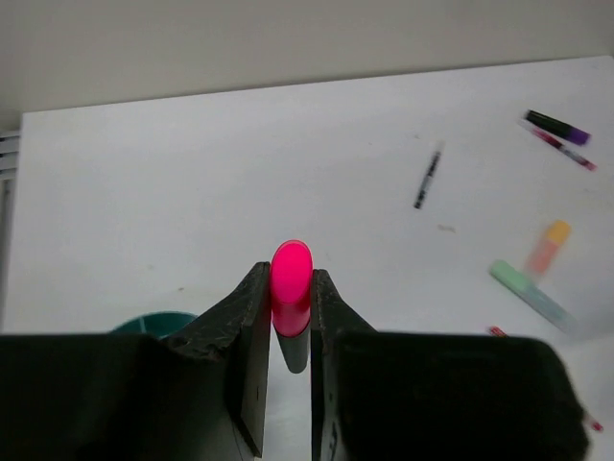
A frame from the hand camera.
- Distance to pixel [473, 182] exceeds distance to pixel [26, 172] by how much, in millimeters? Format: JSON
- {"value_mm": 79}
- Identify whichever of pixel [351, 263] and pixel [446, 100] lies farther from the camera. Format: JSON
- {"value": "pixel [446, 100]"}
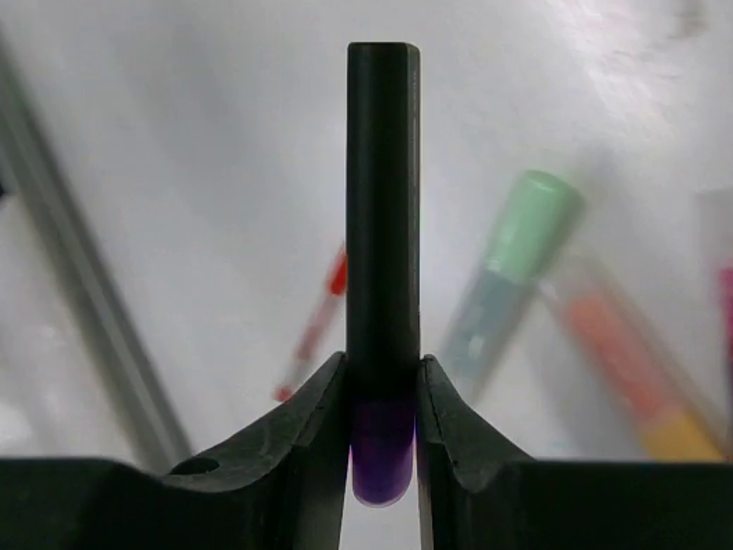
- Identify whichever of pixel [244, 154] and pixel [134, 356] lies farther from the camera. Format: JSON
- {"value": "pixel [134, 356]"}
